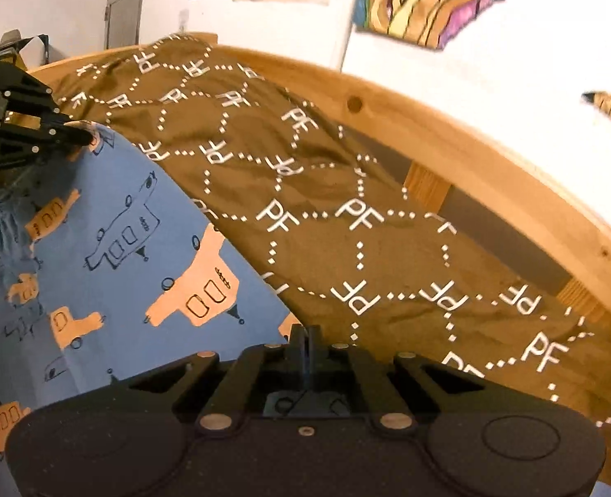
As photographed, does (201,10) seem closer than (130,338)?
No

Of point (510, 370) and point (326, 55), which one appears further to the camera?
point (326, 55)

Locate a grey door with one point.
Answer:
(124, 11)

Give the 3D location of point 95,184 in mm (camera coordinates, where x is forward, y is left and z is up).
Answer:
(239, 200, 63)

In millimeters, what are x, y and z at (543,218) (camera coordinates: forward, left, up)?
(203, -202, 27)

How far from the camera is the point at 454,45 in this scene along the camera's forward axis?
25.3cm

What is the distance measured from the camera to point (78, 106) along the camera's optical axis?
0.272 meters

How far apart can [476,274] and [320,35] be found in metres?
0.377

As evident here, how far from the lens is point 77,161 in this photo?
238mm

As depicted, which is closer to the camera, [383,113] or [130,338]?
[130,338]

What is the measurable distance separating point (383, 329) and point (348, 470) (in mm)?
184

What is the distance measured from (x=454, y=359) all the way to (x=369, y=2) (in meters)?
0.407

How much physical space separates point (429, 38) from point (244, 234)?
29.8 cm

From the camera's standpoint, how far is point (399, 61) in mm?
308

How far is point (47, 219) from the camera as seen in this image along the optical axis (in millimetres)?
223

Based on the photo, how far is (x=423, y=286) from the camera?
23.3 centimetres

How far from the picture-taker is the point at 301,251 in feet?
0.839

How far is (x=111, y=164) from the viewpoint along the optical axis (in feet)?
0.785
